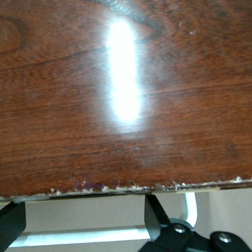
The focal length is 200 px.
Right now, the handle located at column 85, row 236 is 0.023 meters from the gripper tips.
